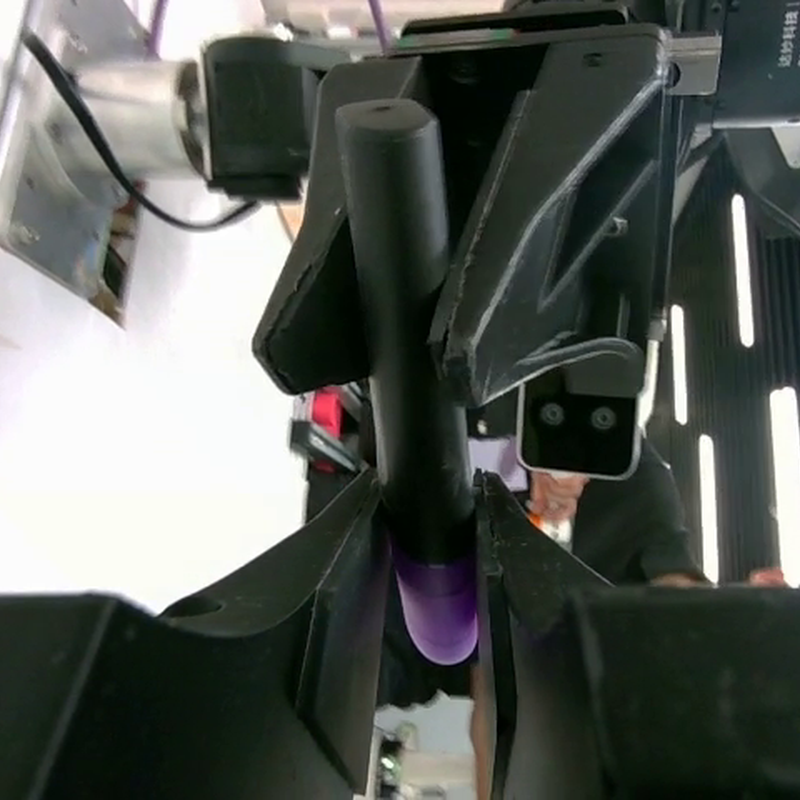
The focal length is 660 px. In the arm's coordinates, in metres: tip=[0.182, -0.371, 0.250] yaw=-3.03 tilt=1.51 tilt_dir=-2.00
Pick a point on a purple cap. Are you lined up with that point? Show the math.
Purple cap: at (437, 592)
Going straight down, the gripper lands: left of the image
Offset right in the image ≈ -0.018 m, ignoring height (the point only appears right of the landing spot because of the viewpoint)
Offset up in the image ≈ -0.022 m
Image right, in the arm's axes = (cos(yaw), sin(yaw)) = (cos(-3.03), sin(-3.03)) = (-0.994, -0.111)
Image up, in the arm's axes = (-sin(yaw), cos(yaw)) = (0.111, -0.994)
Move = offset right × image right + offset up × image up = -0.018 × (-0.994, -0.111) + (-0.022) × (0.111, -0.994) = (0.015, 0.024) m
New position = tip + move = (0.182, -0.371) + (0.015, 0.024) = (0.197, -0.347) m
Distance to move = √(0.015² + 0.024²) = 0.028 m
Lined up (within 0.02 m)? 0.028 ≥ 0.02, so no
